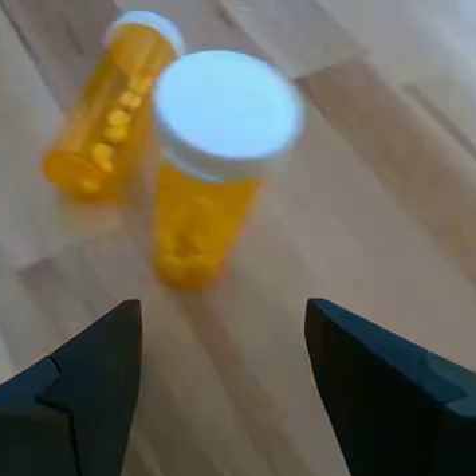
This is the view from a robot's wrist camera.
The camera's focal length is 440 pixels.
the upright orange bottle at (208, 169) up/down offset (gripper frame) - up by 41 millimeters
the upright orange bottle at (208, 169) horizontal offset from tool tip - left by 7 millimeters
